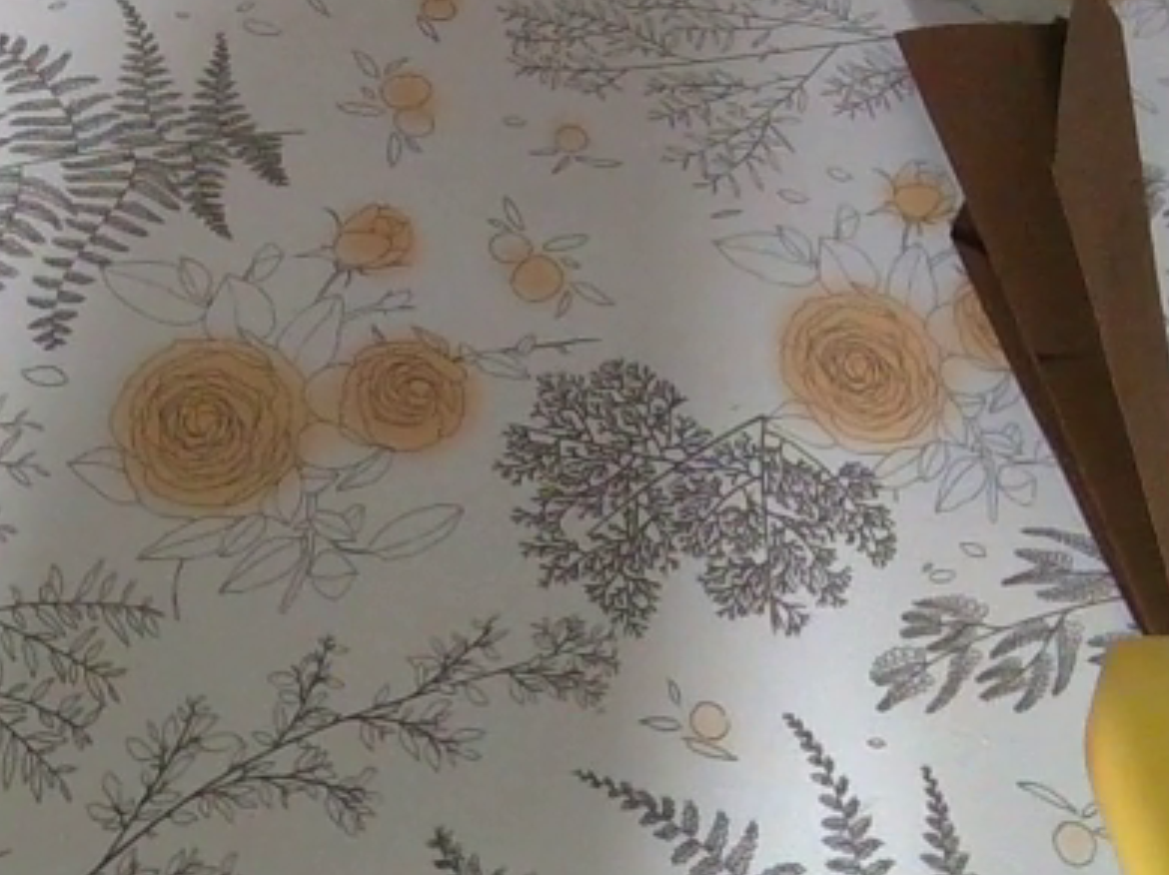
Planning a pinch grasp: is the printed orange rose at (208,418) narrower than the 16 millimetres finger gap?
no
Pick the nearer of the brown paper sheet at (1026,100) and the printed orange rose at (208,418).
printed orange rose
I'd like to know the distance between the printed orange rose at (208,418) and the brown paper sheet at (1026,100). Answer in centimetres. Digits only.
22.5
